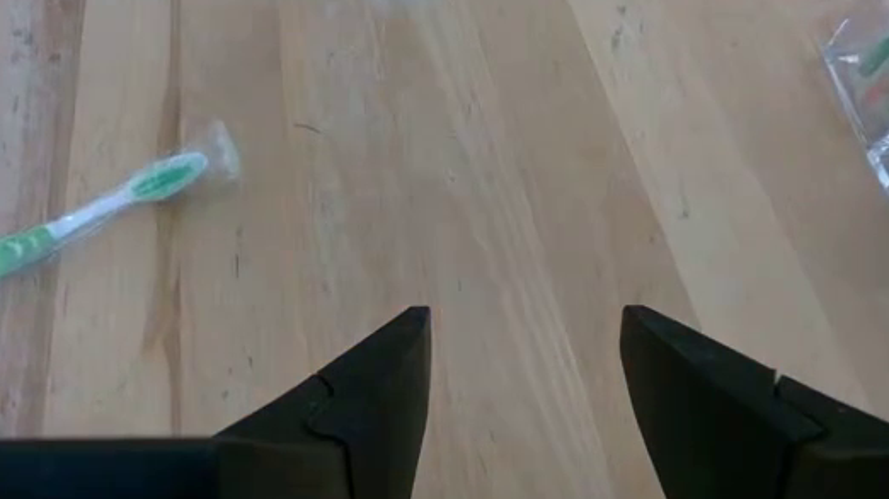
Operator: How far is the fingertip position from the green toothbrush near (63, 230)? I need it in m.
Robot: 0.203 metres
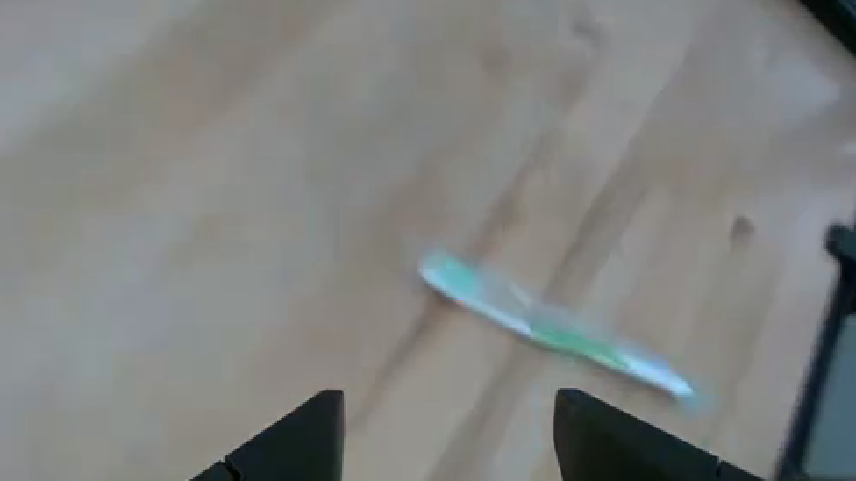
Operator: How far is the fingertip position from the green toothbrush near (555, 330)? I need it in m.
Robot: 0.210 metres
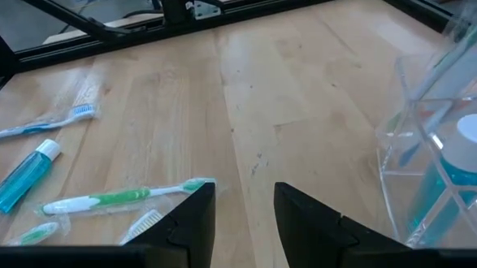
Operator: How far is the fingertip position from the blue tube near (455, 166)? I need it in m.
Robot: 0.111 metres
